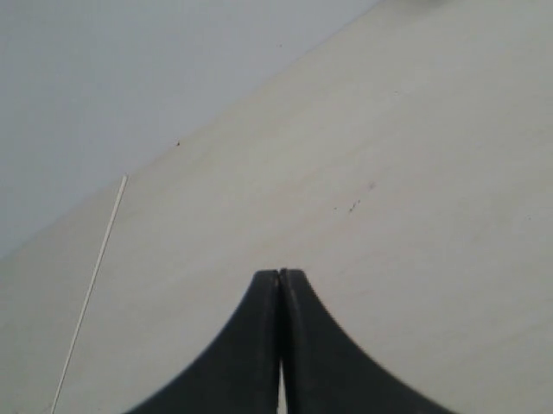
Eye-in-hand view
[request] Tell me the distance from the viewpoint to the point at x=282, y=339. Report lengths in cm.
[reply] 9.9
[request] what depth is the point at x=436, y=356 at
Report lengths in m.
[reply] 0.246
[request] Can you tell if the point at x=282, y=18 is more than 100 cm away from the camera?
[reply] nope
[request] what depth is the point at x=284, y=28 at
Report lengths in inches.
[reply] 23.5
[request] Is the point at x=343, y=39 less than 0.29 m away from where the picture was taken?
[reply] nope
